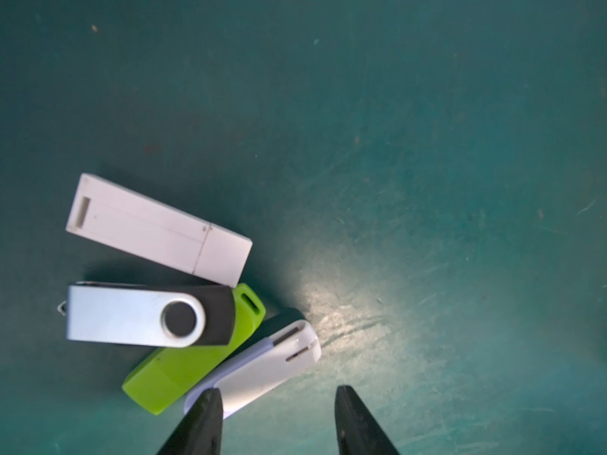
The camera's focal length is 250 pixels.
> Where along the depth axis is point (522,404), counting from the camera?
16.4 cm
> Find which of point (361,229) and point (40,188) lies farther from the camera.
Point (361,229)
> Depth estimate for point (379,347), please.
12.4 cm
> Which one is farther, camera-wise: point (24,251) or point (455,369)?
Point (455,369)
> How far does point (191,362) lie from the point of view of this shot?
9.0 cm
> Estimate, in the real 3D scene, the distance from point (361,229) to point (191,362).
8.2 cm
